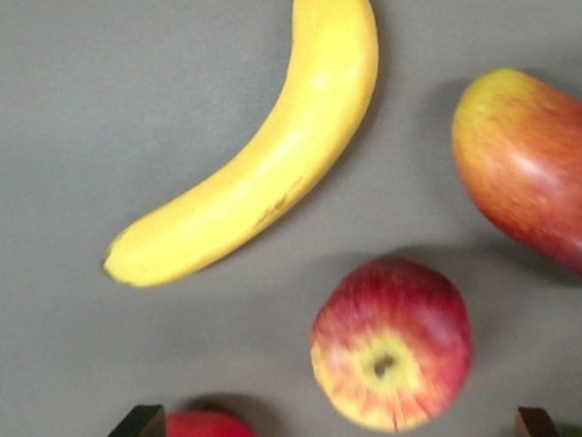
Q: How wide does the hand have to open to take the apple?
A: 2.8 in
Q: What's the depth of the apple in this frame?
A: 9.4 in
